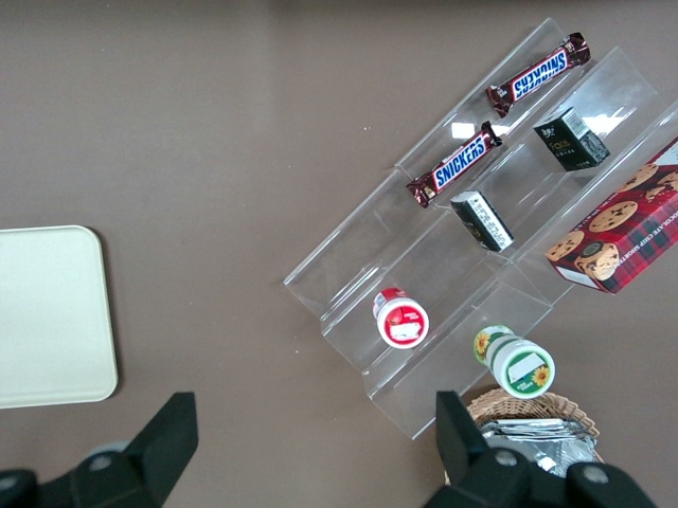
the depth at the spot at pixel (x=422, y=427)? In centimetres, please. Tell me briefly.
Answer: From the lens, the spot at pixel (x=422, y=427) is about 52.7 centimetres away.
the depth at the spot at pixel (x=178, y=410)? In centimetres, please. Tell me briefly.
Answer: From the lens, the spot at pixel (x=178, y=410) is about 12.6 centimetres away.
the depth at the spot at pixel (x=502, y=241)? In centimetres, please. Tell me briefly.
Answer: From the lens, the spot at pixel (x=502, y=241) is about 45.5 centimetres away.
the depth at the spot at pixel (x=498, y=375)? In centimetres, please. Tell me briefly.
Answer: From the lens, the spot at pixel (x=498, y=375) is about 39.8 centimetres away.
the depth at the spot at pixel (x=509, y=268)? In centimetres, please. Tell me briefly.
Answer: From the lens, the spot at pixel (x=509, y=268) is about 50.2 centimetres away.
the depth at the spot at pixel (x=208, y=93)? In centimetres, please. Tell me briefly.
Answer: From the lens, the spot at pixel (x=208, y=93) is about 57.9 centimetres away.
